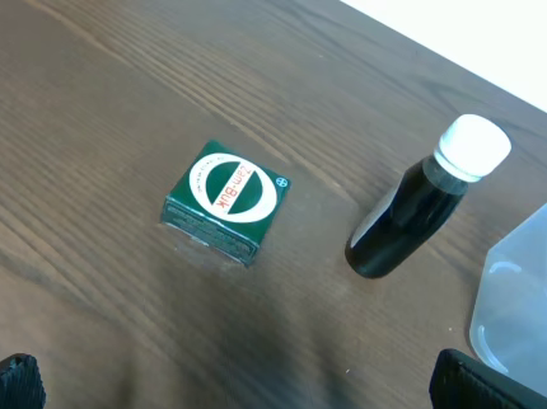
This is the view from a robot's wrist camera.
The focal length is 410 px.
[request] Looking at this frame, should the TCP go left to align with the dark bottle at pixel <415, 217>? Write 1 for yes and 0 for no.
[reply] 0
[request] The small green box at pixel <224, 202> — depth?
[reply] The depth is 0.248 m.
[request] How far away along the pointing direction is the dark bottle at pixel <415, 217> from the gripper fingertips?
[reply] About 0.143 m.
